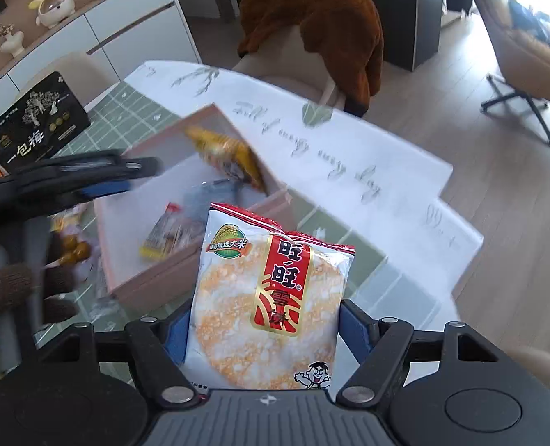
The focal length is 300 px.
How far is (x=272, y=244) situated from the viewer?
12.4 centimetres

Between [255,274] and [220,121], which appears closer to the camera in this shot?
[255,274]

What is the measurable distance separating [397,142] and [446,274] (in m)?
0.17

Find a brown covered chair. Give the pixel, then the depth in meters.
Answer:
(317,26), 0.760 meters

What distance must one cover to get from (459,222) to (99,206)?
0.42 m

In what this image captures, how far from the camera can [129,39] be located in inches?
44.13

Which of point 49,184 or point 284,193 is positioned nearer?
point 49,184

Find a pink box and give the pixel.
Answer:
[190, 280]

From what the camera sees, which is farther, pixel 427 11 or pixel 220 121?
pixel 427 11

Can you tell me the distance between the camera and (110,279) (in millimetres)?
271

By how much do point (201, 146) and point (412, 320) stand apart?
0.28 m

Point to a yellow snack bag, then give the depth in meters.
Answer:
[227, 153], 0.309 meters

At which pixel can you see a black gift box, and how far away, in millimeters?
(38, 124), 494 millimeters

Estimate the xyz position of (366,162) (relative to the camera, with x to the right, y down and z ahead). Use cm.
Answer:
(11.1, -7.3, 35.7)

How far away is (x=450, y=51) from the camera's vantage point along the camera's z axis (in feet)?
6.09

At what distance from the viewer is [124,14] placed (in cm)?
102.7

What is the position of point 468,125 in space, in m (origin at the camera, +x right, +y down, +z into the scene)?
(1.091, -0.557, 1.421)

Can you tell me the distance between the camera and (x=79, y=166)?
19.1 centimetres

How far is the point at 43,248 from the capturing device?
163 mm

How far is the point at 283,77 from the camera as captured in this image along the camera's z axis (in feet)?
3.38

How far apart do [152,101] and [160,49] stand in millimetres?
979
